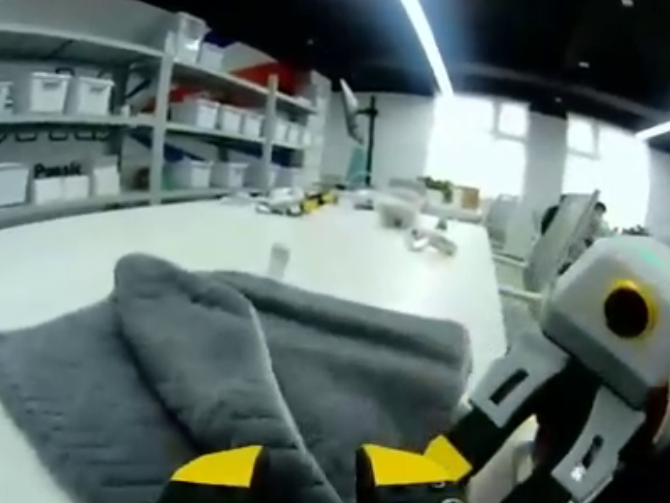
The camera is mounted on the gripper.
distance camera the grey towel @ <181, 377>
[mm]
197mm
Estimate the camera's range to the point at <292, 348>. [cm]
28.0cm
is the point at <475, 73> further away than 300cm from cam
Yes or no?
Yes
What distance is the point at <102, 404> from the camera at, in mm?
172mm
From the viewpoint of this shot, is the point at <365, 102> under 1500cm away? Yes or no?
Yes
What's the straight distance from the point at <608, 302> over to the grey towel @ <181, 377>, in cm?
23.4cm
